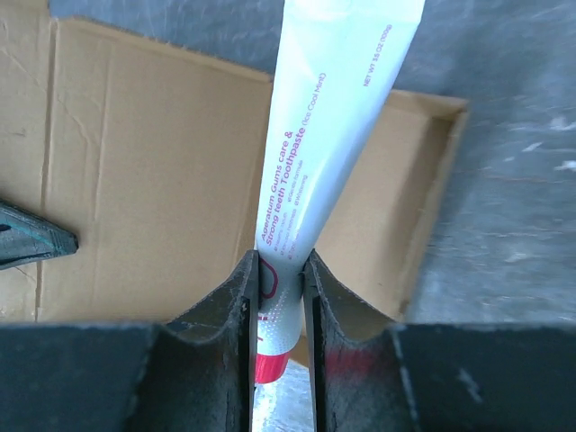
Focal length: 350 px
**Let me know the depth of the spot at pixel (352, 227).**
26.5cm.

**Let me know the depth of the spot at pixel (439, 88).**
22.8cm.

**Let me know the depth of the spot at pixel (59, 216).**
21.1cm.

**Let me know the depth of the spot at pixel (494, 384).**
3.1cm.

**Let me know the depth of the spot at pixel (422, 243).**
24.4cm.

